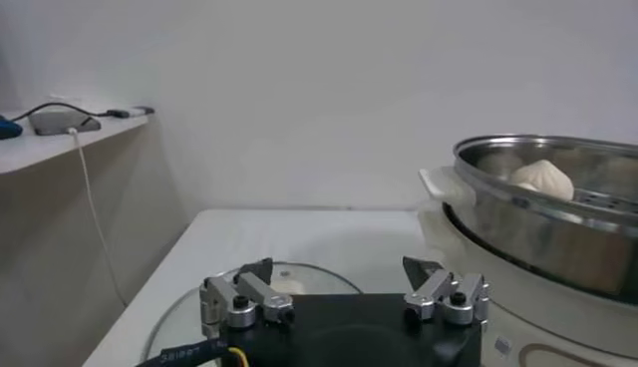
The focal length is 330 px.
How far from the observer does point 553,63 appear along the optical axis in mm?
628

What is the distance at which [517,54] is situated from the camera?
0.624 m

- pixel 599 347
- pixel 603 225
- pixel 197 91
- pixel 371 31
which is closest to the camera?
pixel 603 225

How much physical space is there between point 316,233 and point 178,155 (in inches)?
13.80

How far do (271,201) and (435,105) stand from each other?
0.406m

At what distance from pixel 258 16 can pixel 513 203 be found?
549 mm

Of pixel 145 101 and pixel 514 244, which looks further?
pixel 145 101

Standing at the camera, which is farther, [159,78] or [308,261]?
[159,78]

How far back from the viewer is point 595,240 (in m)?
0.254

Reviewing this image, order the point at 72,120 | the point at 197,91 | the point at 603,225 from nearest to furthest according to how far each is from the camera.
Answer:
1. the point at 603,225
2. the point at 72,120
3. the point at 197,91

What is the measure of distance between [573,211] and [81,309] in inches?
42.43

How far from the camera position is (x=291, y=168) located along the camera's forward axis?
2.368 feet

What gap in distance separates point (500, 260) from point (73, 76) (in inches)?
32.26

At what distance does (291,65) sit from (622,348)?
0.612 metres

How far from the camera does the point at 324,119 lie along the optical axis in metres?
0.682

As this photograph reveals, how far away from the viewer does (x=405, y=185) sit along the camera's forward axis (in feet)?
2.393

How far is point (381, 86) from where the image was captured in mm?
654

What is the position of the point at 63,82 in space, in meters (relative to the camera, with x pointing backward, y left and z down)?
(-0.671, 0.527, -0.219)

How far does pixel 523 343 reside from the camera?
1.027 ft

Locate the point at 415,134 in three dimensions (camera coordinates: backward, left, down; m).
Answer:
(-0.687, -0.201, -0.114)

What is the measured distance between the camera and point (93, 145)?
714mm

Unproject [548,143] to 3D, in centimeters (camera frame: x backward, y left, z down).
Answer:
(-47.4, -33.4, -6.7)

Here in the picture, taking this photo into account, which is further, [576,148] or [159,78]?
[159,78]
